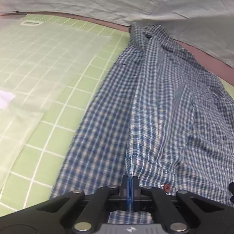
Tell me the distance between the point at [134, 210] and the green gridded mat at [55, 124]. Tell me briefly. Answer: That's roughly 0.187 m.
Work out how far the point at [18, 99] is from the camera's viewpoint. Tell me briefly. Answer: Its depth is about 0.248 m.
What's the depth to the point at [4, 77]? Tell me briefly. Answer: 0.273 m, roughly.
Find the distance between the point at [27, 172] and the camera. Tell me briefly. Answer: Close to 0.180 m.
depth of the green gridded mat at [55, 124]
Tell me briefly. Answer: Maybe 0.237 m.
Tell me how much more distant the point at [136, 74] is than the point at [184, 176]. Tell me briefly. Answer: Roughly 0.117 m.
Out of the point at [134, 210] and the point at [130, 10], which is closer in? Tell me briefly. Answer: The point at [134, 210] is closer to the camera.
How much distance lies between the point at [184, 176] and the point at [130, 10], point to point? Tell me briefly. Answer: Just about 0.598 m.
